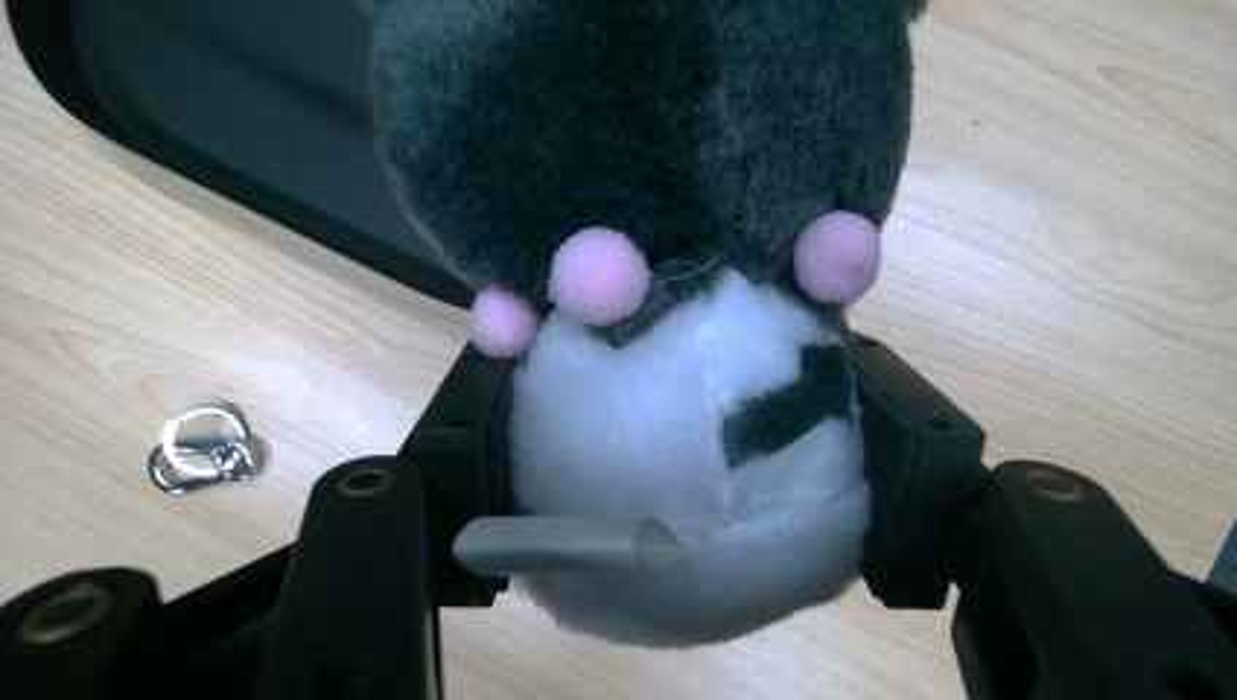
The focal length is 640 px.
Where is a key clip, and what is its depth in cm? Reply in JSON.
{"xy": [194, 462], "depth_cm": 27.4}
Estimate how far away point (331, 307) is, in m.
0.27
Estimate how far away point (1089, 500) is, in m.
0.07
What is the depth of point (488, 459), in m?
0.07
